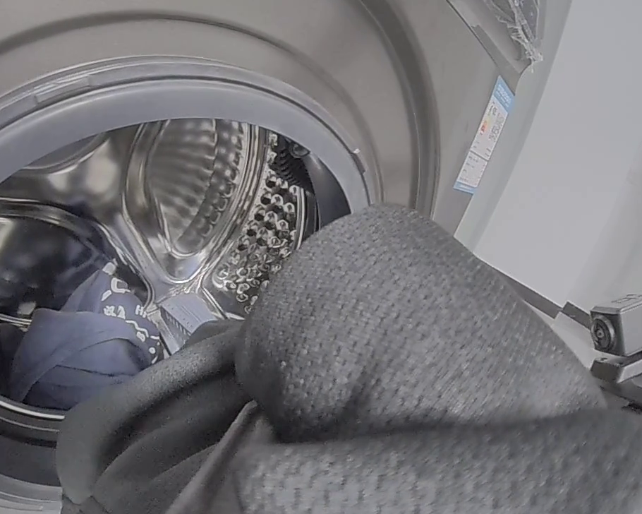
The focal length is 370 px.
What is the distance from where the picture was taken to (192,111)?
13.9 centimetres

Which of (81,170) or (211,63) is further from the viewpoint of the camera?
(81,170)

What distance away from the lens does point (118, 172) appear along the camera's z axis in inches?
15.60

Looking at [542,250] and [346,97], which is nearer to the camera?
[346,97]

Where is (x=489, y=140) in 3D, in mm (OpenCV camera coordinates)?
(178, -117, 354)

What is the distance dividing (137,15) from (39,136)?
0.190 ft

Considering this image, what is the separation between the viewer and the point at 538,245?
213.8cm

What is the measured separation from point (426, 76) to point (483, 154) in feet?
0.536

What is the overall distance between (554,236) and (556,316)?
50.4 centimetres

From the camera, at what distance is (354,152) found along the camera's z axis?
0.230 metres

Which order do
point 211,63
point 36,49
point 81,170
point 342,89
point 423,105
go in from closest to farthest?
point 36,49, point 211,63, point 342,89, point 423,105, point 81,170

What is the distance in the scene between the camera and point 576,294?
215.5 cm

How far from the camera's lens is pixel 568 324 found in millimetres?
2057

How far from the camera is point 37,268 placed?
407 millimetres

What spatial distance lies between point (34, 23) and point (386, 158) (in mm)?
226

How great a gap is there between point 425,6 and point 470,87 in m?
0.104

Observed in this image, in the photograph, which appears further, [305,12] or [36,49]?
[305,12]

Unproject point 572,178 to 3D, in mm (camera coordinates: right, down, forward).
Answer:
(1524, -430, 1947)

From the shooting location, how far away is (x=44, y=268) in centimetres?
41.5

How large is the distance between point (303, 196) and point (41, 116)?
0.746 ft

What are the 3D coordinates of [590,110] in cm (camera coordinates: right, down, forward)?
(161.5, -81.0, 179.3)

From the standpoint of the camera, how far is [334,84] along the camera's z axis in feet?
0.627

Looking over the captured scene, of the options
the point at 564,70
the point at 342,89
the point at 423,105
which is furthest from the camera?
the point at 564,70
